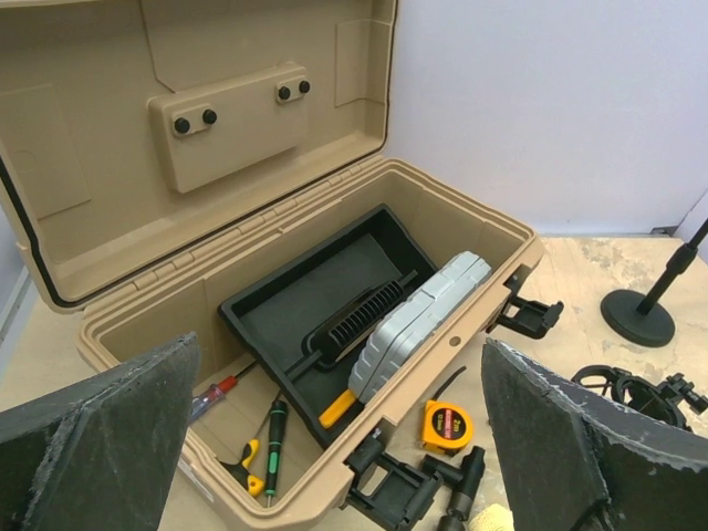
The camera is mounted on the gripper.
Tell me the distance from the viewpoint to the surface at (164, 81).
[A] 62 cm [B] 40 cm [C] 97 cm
[B]
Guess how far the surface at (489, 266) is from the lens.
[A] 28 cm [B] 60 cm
[B]
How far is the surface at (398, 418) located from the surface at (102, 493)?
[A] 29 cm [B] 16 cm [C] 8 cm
[A]
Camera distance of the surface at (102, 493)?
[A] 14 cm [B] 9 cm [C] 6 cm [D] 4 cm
[B]
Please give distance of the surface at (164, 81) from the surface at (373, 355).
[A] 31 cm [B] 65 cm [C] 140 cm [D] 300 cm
[A]
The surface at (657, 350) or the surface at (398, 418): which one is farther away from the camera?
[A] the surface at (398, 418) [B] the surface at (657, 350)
[B]
